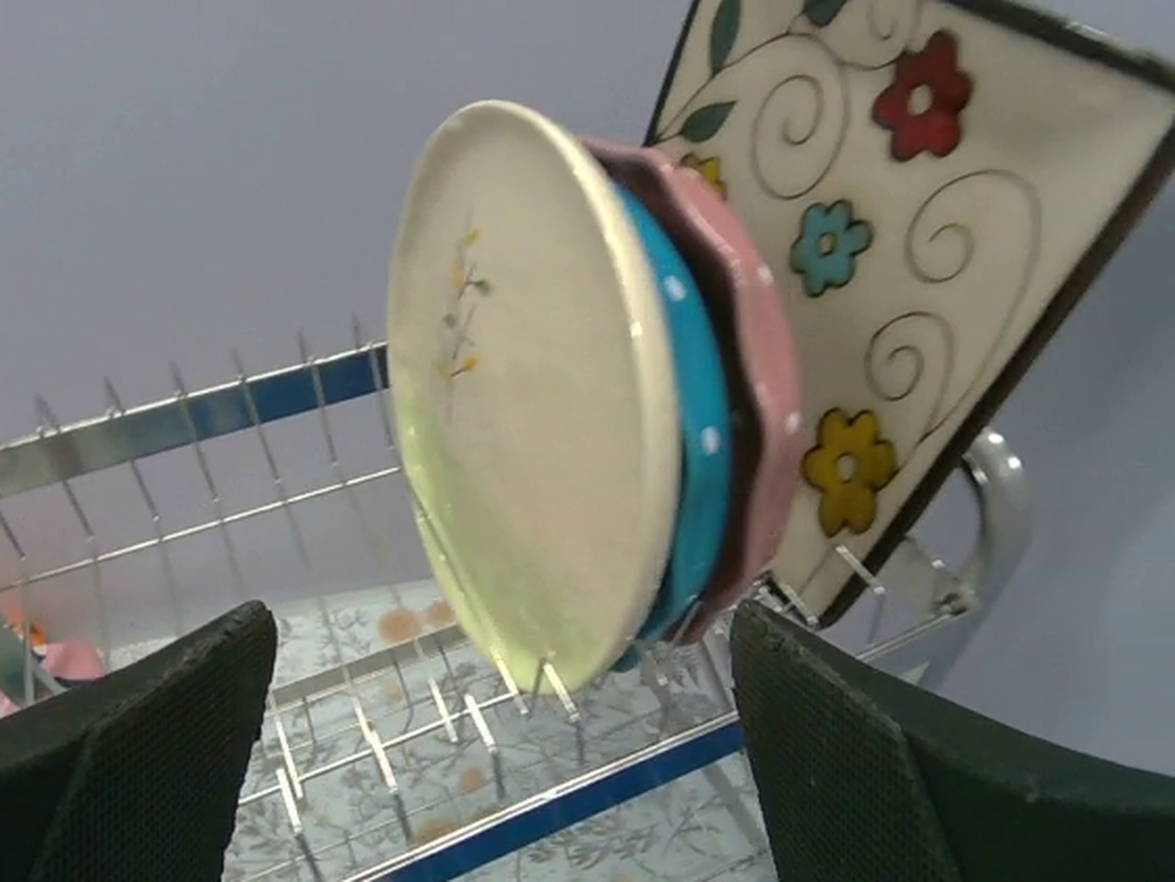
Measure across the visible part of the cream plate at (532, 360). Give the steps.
Actual size ≈ 19.3 cm
Edge pixels: (493, 103), (576, 687)
Size in the image = sqrt((576 - 493)^2 + (687 - 103)^2) = 590 px
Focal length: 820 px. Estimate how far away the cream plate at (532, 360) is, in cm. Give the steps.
Distance = focal length * actual size / size in the image = 820 * 19.3 / 590 = 26.8 cm
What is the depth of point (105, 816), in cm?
8.7
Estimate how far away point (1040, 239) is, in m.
0.237
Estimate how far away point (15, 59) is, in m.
0.447
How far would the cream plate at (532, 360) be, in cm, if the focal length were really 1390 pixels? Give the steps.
Distance = focal length * actual size / size in the image = 1390 * 19.3 / 590 = 45.5 cm
